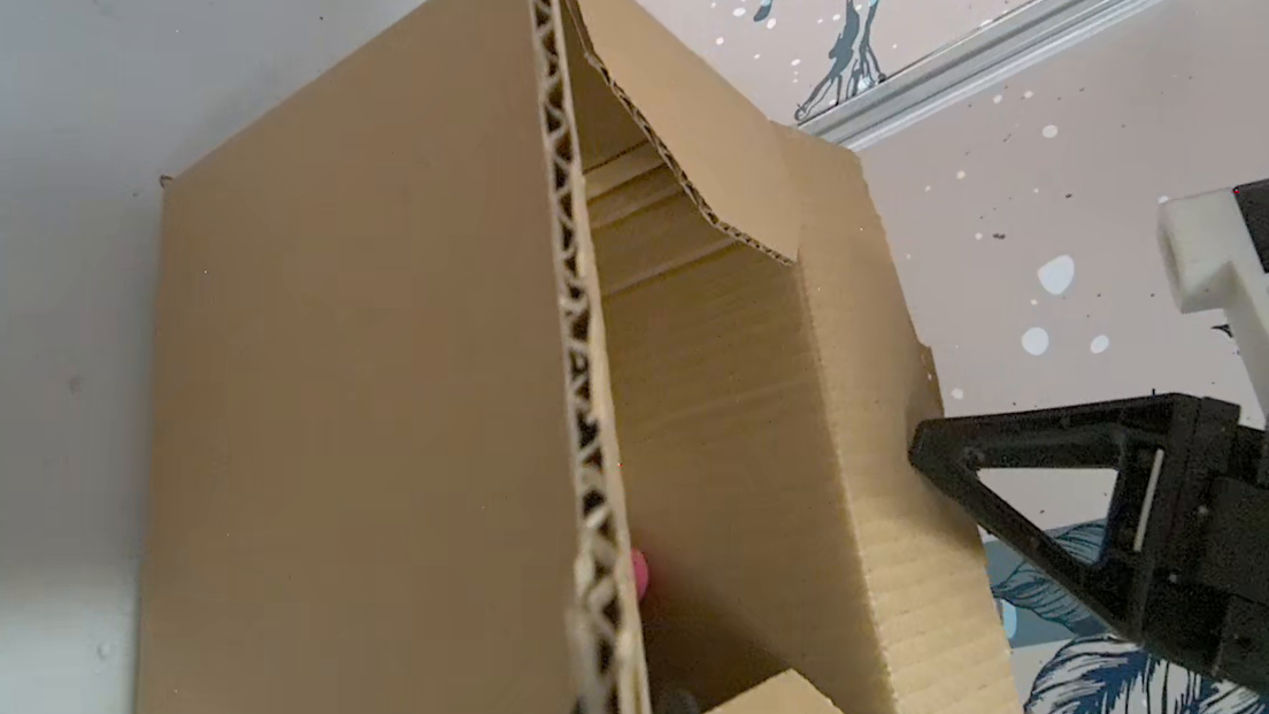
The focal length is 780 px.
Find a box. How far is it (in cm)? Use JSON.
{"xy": [352, 689], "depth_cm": 15.8}
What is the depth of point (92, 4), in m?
0.272
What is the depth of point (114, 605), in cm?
21.6
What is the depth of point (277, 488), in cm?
18.8
